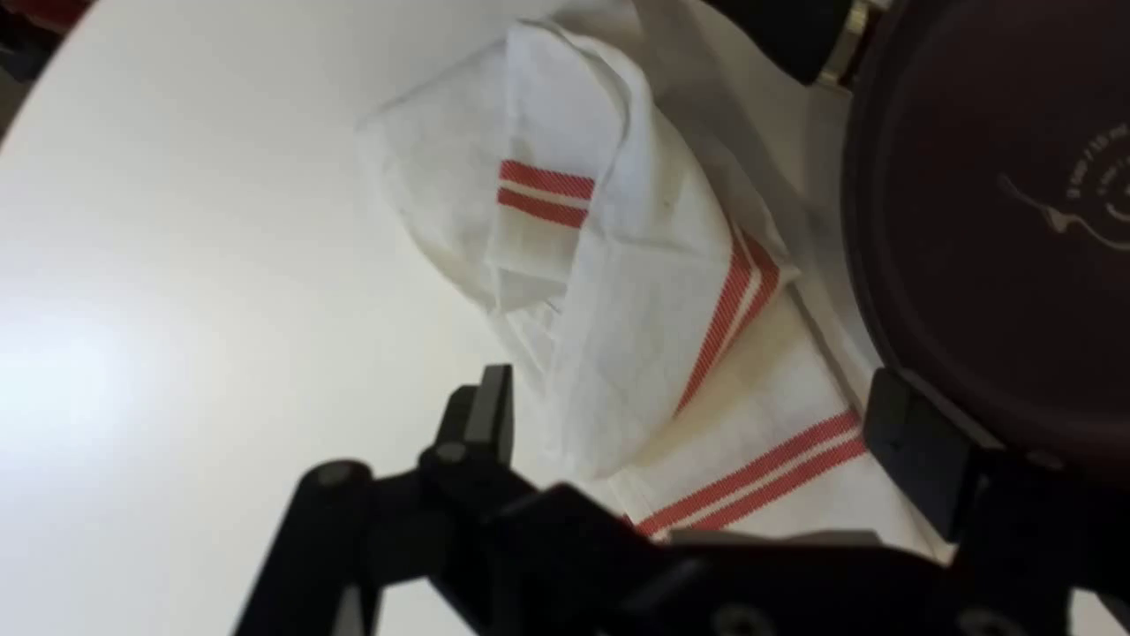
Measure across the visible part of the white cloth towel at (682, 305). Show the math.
Actual size ≈ 14.7 cm
Opposite edges: (535, 406), (779, 240)
Size in the image = √((779 − 535)² + (406 − 240)²) = 295 px
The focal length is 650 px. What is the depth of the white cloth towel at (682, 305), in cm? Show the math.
Depth = focal length × actual size / size in the image = 650 × 14.7 / 295 = 32.4 cm
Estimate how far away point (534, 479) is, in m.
0.349
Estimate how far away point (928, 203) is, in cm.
29.8
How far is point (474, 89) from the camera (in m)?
0.326
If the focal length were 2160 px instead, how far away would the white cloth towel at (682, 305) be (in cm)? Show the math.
Depth = focal length × actual size / size in the image = 2160 × 14.7 / 295 = 107.6 cm
